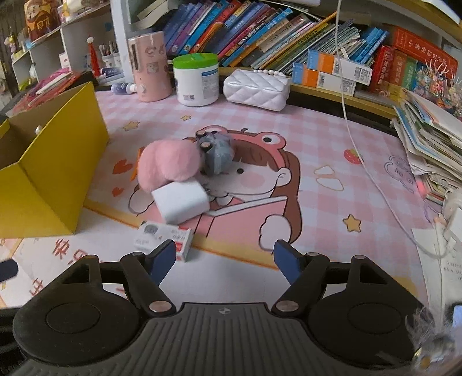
- Does the green lid miss out on being the less distant of it and the white charger block at pixel (x=182, y=204) from the lens?
- Yes
- Working up from the photo's lower edge, would the pink fluffy pouch be met sooner than the pink cylinder at pixel (x=150, y=69)?
- Yes
- Would a camera move just long enough to touch the pink fluffy pouch be too short to touch the green lid?
- Yes
- Starting at the camera, which would the arm touch after the shorter straight move, the pink fluffy pouch or the pink cylinder at pixel (x=150, y=69)?
- The pink fluffy pouch
